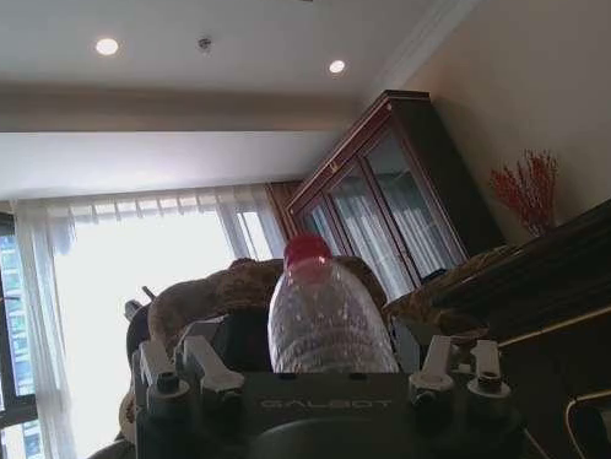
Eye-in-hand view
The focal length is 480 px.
Q: What is the depth value of pixel (259,198)? Tell me briefly.
A: About 444 centimeters.
Q: What is the depth value of pixel (275,47)? Tell me briefly.
A: About 306 centimeters.
Q: What is the depth value of pixel (166,150)? Tell me briefly.
A: About 334 centimeters.
Q: What is the depth value of pixel (506,73)? Tell me briefly.
A: About 291 centimeters.
Q: What is the depth value of pixel (129,37)? Tell me briefly.
A: About 258 centimeters.
Q: What is the depth value of pixel (511,209)? Tell me briefly.
A: About 276 centimeters.
Q: Tell me if pixel (282,0) is beyond 130 centimeters from the camera.
A: yes
